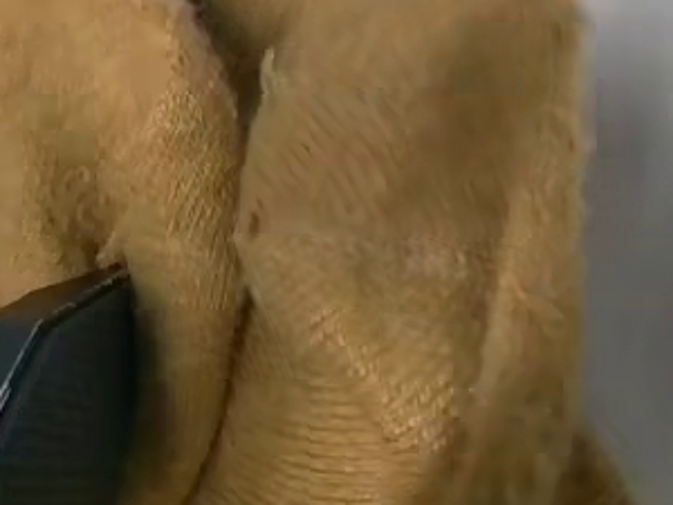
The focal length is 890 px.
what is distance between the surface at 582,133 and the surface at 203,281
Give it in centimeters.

3.9

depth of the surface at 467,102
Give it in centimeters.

7.9

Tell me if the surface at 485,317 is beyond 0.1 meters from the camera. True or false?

false

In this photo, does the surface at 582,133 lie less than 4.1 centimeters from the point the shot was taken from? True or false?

false

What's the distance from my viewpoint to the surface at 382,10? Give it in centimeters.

8.6

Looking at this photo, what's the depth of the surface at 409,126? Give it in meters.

0.079

